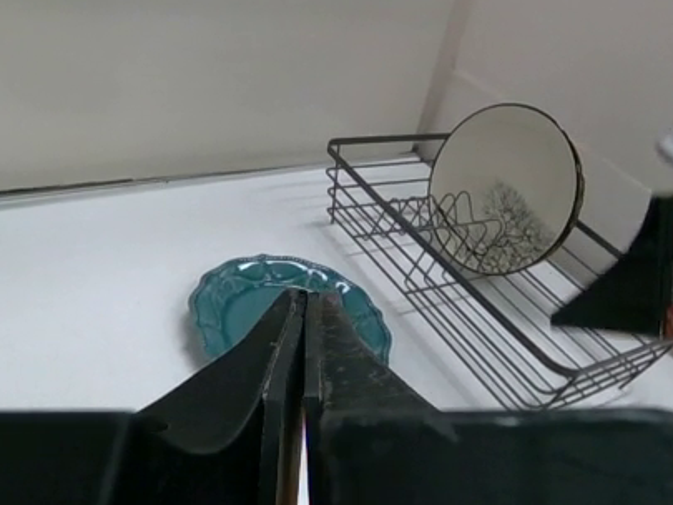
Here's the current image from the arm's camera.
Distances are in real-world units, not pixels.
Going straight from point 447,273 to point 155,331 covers 38.0 cm.
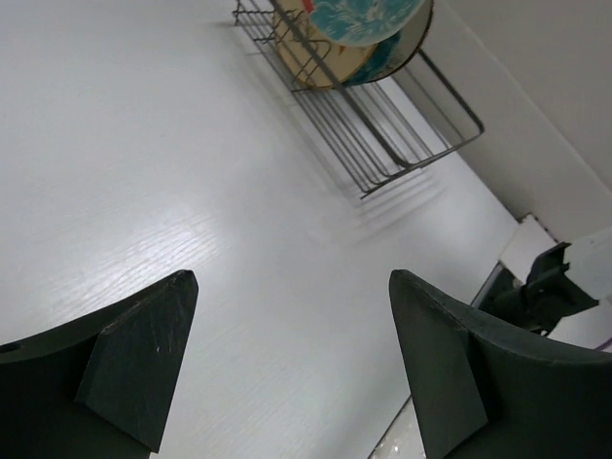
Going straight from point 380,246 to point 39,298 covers 39.6 cm.
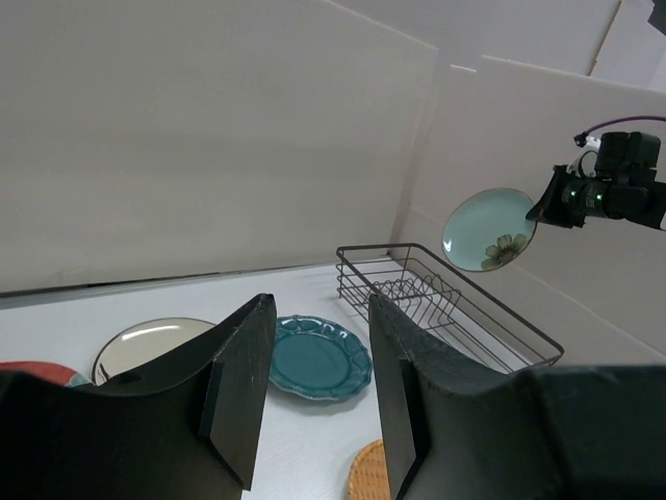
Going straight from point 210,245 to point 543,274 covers 70.4 cm.
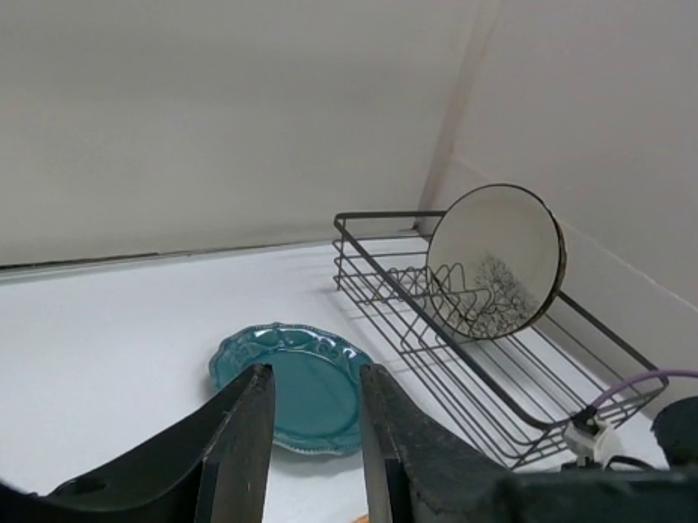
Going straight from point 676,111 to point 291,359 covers 58.4 cm.
